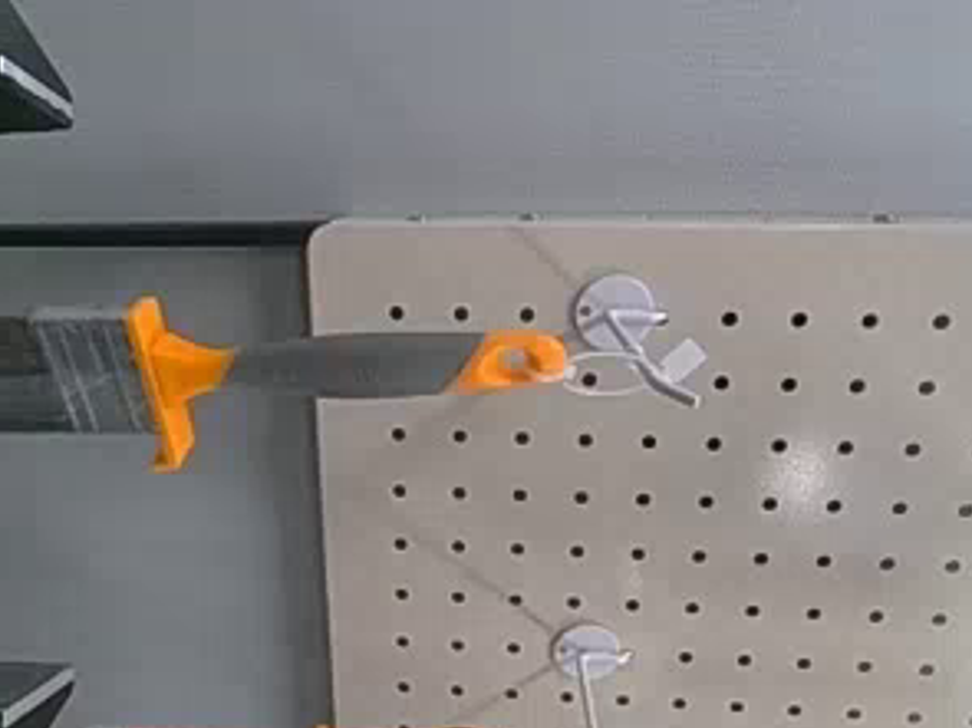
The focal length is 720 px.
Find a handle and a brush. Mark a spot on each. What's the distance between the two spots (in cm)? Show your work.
Handle: at (387, 364), depth ~ 22.7 cm
Brush: at (60, 370), depth ~ 23.7 cm
Difference across the image ~ 10.9 cm
Depth difference = 23.7 - 22.7 = 1.0 cm
Total distance = sqrt(difference across the image**2 + depth difference**2) = sqrt(10.9**2 + 1.0**2) = 10.9 cm
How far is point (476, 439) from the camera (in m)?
0.336
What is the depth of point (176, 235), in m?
0.335
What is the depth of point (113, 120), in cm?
33.0
